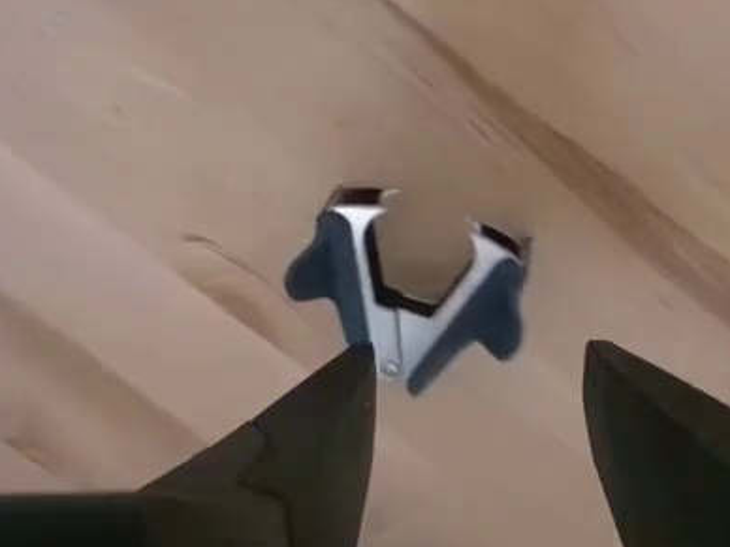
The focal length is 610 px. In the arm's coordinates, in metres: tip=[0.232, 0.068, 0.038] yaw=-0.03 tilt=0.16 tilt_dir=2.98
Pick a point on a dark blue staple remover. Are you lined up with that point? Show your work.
Dark blue staple remover: pixel (414, 307)
Spot straight below the gripper: (496, 304)
Error right in the image ≈ -0.020 m
Error up in the image ≈ -0.006 m
Image right, in the arm's axes = (cos(yaw), sin(yaw)) = (cos(-0.03), sin(-0.03)) = (1.000, -0.030)
Image up, in the arm's axes = (-sin(yaw), cos(yaw)) = (0.030, 1.000)
Move = error right × image right + error up × image up = -0.020 × (1.000, -0.030) + (-0.006) × (0.030, 1.000) = (-0.020, -0.005) m
Target = tip + move = (0.232, 0.068) + (-0.020, -0.005) = (0.212, 0.063) m
Distance to move = √((-0.020)² + (-0.005)²) = 0.021 m
Lined up (within 0.02 m)? 0.021 ≥ 0.02, so no
